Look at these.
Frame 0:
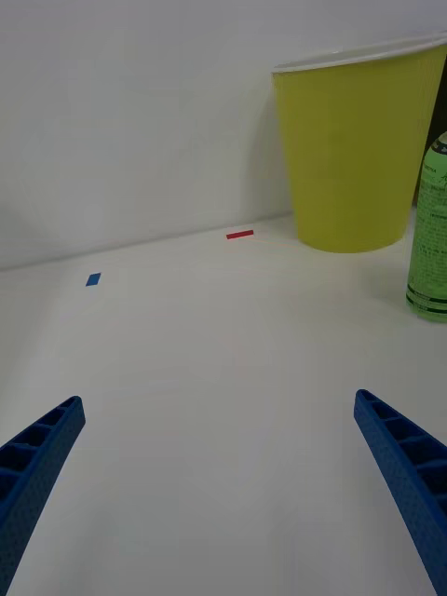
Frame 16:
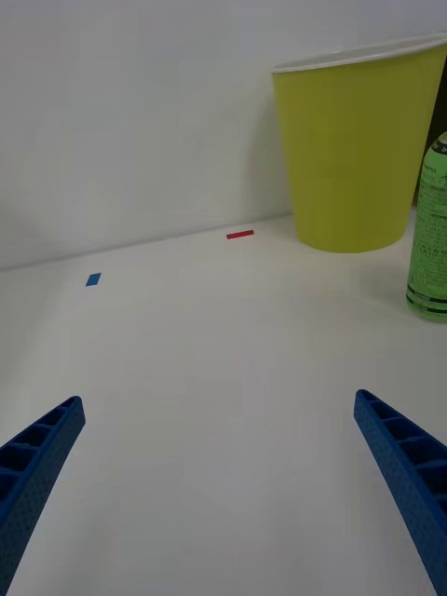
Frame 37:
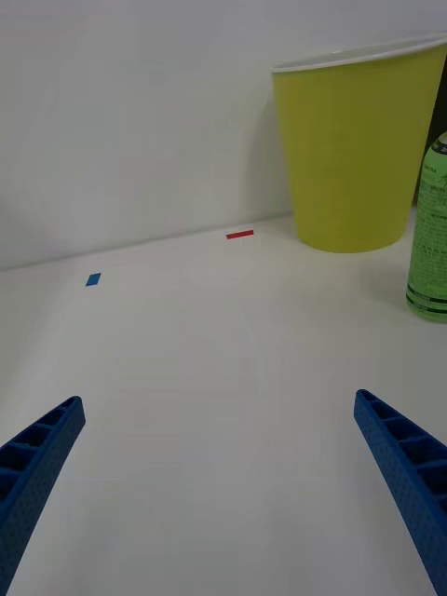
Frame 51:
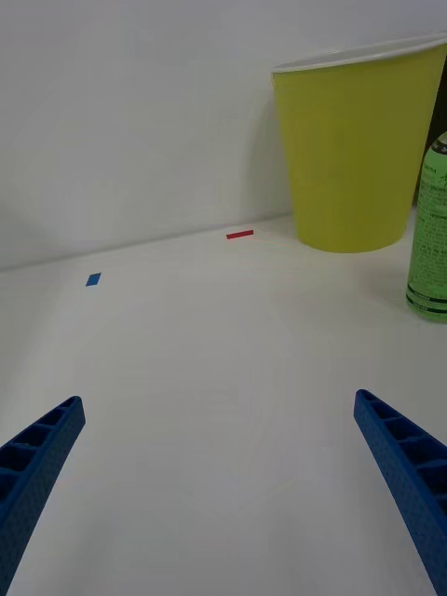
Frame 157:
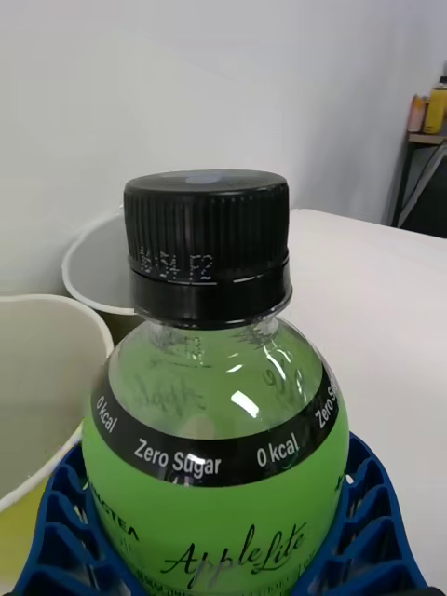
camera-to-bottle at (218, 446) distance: 8 cm
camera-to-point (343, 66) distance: 81 cm
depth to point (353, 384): 50 cm
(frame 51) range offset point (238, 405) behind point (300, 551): 10 cm
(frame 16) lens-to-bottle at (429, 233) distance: 32 cm
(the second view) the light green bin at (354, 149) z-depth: 41 cm
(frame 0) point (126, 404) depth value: 33 cm
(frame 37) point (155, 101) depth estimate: 53 cm
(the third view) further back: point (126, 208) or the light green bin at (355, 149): point (126, 208)
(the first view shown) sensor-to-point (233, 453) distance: 27 cm
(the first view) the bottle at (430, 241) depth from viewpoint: 32 cm
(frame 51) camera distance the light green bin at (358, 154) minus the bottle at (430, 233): 10 cm
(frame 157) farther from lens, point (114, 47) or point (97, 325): point (114, 47)
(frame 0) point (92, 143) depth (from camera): 55 cm
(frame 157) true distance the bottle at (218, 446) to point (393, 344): 52 cm
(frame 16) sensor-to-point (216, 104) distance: 54 cm
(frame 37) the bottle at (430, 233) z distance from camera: 32 cm
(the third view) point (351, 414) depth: 28 cm
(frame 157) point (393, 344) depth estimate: 54 cm
